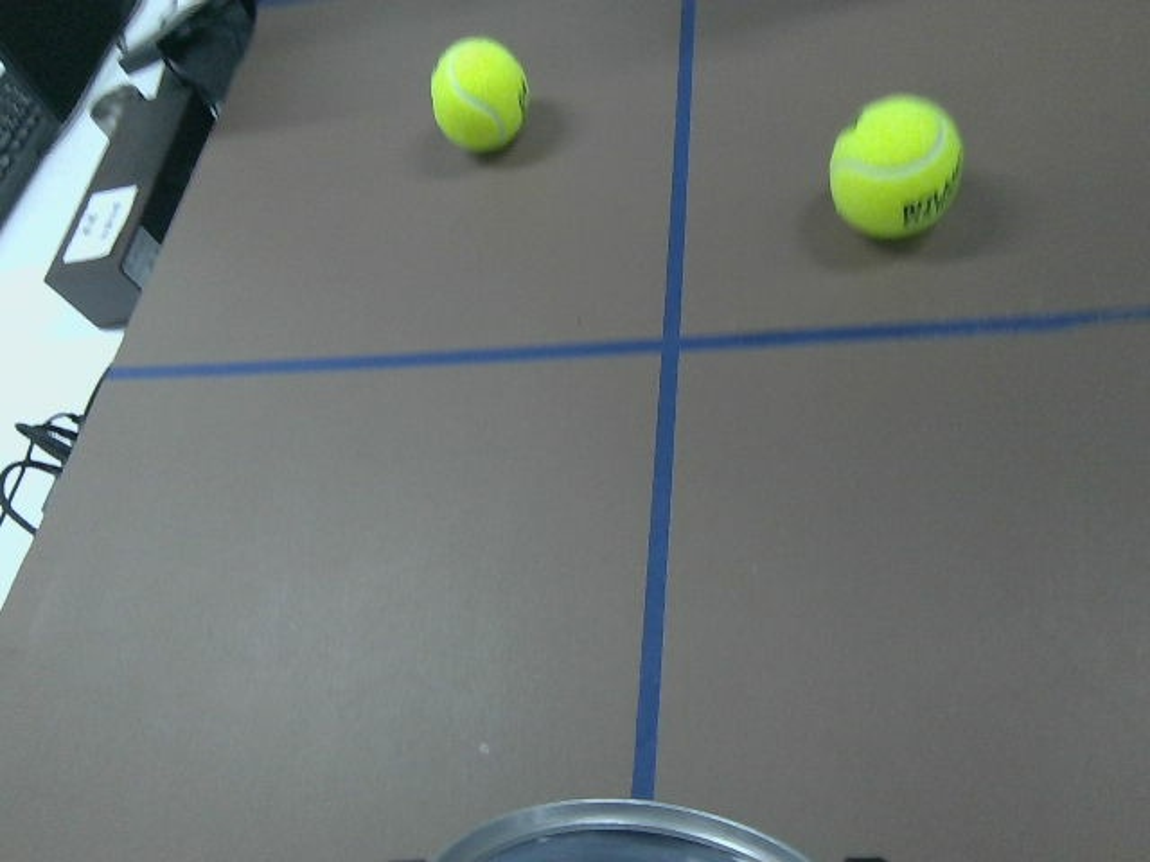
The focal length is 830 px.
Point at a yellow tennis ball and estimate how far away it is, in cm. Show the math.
Location: (895, 162)
Edges: (895, 96), (895, 237)
Span in pixels = 237 - 96 = 141 px
Real span ≈ 7.7 cm
Depth = focal length * real span / span in pixels = 830 * 7.7 / 141 = 45.3 cm
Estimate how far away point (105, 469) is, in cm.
53.7
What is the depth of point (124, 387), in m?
0.57
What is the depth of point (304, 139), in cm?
66.6
